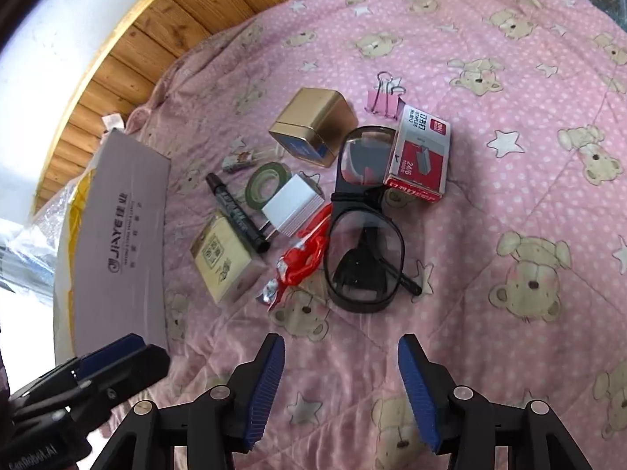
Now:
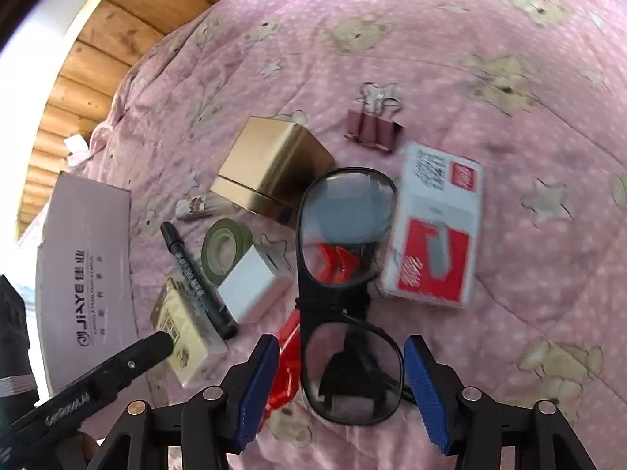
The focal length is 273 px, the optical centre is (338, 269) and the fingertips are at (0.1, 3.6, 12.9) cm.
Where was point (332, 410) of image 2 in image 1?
[346, 292]
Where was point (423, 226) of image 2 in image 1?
[412, 145]
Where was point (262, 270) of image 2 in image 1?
[304, 189]
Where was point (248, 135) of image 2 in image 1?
[300, 99]
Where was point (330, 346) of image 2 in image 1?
[348, 242]
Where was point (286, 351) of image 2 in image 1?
[318, 233]
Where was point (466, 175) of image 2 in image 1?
[440, 126]
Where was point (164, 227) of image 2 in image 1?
[209, 177]
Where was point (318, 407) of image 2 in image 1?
[334, 288]
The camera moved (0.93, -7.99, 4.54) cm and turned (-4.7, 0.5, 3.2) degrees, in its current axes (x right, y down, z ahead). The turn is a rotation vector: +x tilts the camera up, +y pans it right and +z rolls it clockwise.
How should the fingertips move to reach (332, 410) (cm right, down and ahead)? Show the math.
In image 1: (346, 292)
Lens distortion: too large to triangulate
Estimated depth ≈ 13.0 cm
Right of the camera ≈ -0.3 cm
Down from the camera ≈ 7.4 cm
Offset = (right, down, depth) - fingertips = (-0.3, 7.4, 13.0) - (0.1, 3.6, 12.9) = (-0.4, 3.8, 0.1) cm
Between the fingers? no
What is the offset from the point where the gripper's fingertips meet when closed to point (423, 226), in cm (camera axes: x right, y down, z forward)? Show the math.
In image 1: (412, 145)
Lens distortion: too large to triangulate
Estimated depth ≈ 11.0 cm
Right of the camera = (x - centre x) * depth / focal length = (423 - 338) * 11.0 / 273 = 3.4 cm
Down from the camera = (y - centre y) * depth / focal length = (226 - 269) * 11.0 / 273 = -1.7 cm
Offset = (right, down, depth) - fingertips = (3.4, -1.7, 11.0) - (0.1, 3.6, 12.9) = (3.3, -5.3, -1.9) cm
Between the fingers? no
